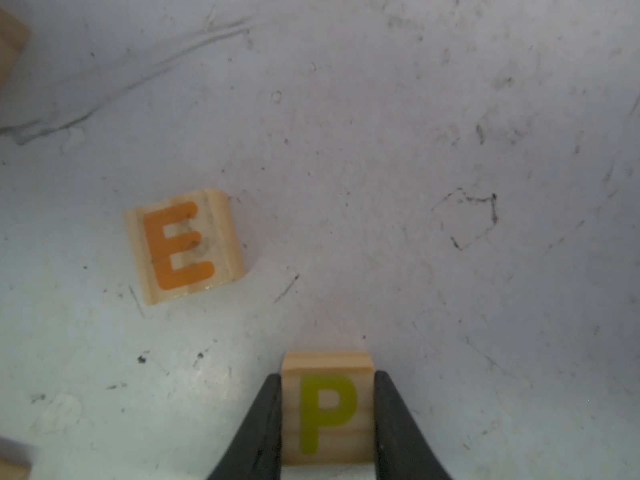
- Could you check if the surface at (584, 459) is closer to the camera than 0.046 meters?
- no
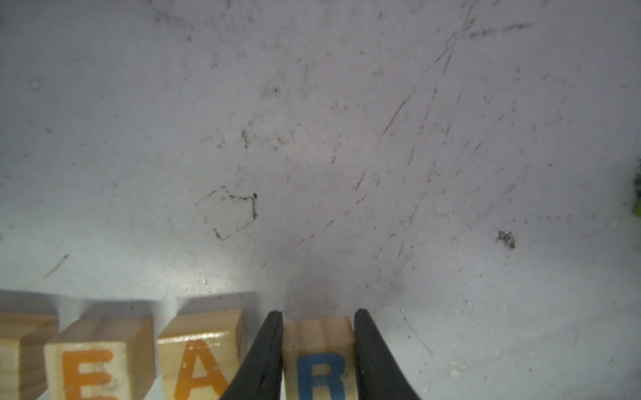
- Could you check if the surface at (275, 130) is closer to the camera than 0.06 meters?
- no
